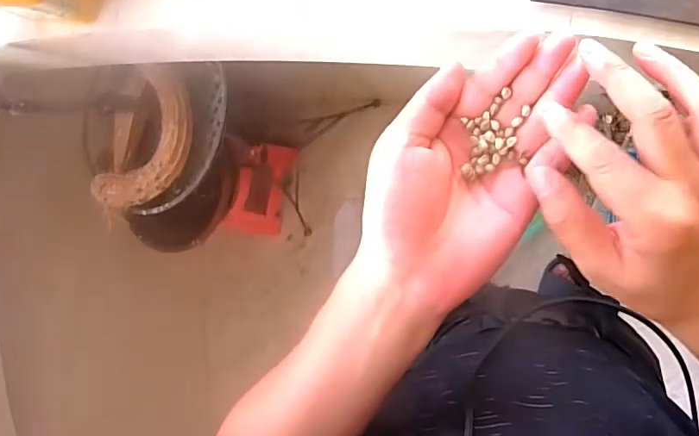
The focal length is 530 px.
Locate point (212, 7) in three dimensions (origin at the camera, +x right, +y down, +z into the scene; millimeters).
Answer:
(-163, -223, 536)

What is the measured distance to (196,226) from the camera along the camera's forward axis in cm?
129.4

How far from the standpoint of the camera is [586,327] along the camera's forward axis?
435mm

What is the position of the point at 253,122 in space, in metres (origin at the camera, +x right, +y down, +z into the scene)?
(-0.282, -0.263, 1.475)

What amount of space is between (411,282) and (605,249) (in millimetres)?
103

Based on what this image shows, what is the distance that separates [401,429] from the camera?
336 mm

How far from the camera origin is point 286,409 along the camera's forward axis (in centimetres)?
32.5

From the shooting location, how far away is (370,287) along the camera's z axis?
0.288 m

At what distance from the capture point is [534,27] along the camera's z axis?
38.3cm

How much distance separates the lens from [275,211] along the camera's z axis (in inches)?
61.89

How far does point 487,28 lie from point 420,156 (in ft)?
0.652

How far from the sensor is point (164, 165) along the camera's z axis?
84.3 cm

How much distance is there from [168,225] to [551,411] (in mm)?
1114

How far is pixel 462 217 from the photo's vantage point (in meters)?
0.281

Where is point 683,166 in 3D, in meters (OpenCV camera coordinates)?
(0.153, -0.025, 0.209)
